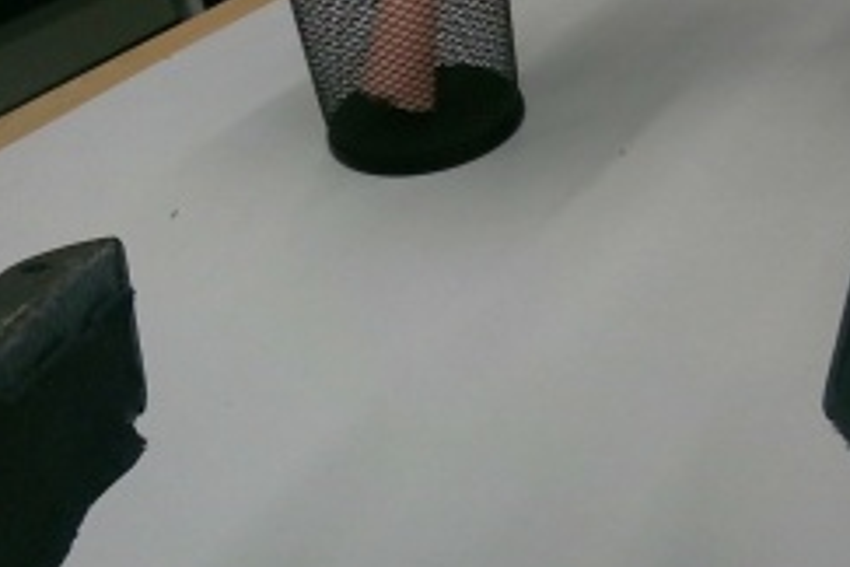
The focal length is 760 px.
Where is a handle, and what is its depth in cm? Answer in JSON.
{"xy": [407, 19], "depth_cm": 25.8}
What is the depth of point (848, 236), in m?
0.225
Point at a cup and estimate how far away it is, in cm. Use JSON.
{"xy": [470, 110], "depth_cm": 28.4}
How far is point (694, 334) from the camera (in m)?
0.205
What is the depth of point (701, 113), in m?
0.292
